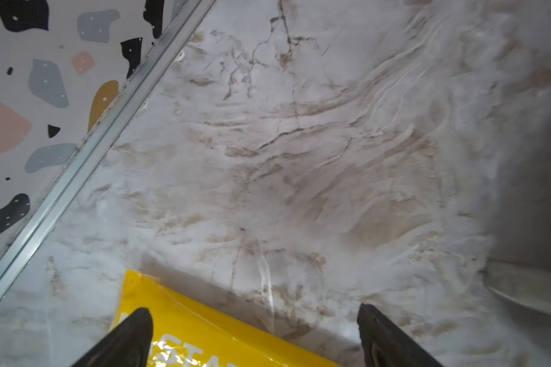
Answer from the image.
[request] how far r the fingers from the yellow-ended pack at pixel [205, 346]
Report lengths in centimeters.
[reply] 6.8 cm.
